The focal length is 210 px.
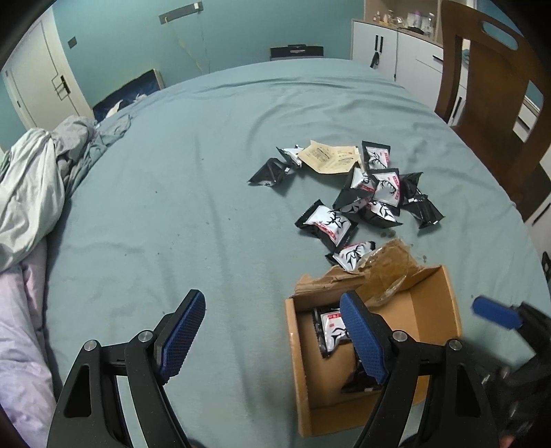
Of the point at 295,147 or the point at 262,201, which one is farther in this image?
the point at 295,147

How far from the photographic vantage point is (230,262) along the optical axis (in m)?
0.262

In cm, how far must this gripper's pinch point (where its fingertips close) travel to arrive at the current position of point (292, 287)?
11.4

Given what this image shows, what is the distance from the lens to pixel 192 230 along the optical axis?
0.291m

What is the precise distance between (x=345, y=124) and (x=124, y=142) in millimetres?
619

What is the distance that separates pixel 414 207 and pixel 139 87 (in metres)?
1.891

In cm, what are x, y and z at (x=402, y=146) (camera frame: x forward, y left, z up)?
(35.1, -26.4, 18.0)

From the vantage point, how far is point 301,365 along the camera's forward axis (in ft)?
0.496

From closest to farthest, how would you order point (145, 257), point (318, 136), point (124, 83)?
point (145, 257), point (318, 136), point (124, 83)

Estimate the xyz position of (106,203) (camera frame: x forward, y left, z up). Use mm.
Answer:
(352, 363, 68)

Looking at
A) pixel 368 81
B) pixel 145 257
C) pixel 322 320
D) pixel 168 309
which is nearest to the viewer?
pixel 322 320

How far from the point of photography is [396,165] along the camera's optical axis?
12.77 inches

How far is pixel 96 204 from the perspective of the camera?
1.174 feet

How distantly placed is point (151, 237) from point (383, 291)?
320mm

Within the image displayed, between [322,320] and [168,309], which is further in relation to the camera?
[168,309]

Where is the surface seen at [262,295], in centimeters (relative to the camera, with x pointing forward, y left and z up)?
(23.7, 1.3, -7.0)

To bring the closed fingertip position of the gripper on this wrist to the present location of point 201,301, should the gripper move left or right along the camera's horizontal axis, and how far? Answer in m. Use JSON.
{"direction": "left", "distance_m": 0.038}

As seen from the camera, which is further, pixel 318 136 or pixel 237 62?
pixel 237 62

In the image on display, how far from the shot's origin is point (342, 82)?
51.9 cm

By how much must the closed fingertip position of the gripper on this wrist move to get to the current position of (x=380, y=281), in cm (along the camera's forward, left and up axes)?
(4.2, -9.6, -0.8)

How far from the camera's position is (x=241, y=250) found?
26.9 centimetres

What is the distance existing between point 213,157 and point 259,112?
0.179 metres

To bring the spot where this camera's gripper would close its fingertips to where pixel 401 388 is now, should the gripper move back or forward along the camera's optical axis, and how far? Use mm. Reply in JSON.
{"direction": "back", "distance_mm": 87}

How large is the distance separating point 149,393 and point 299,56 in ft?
5.907

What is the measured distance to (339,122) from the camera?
0.401 m

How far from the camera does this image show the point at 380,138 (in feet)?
1.206

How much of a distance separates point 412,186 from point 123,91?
6.469 ft
